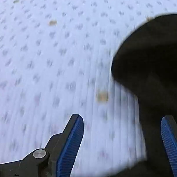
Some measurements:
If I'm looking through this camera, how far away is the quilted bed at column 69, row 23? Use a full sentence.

Seen from the camera, the quilted bed at column 69, row 23 lies at a depth of 0.391 m.

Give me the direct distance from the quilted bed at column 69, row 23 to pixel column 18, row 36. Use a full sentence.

Going straight from the quilted bed at column 69, row 23 to pixel column 18, row 36 covers 0.125 m.

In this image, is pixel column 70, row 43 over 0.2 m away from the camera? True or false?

true

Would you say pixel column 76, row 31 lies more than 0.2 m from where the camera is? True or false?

true

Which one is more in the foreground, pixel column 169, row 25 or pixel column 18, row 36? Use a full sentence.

Depth-wise, of pixel column 169, row 25 and pixel column 18, row 36, the nearer is pixel column 169, row 25.

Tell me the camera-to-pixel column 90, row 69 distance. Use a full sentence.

Along the camera's viewing axis, pixel column 90, row 69 is 0.317 m out.

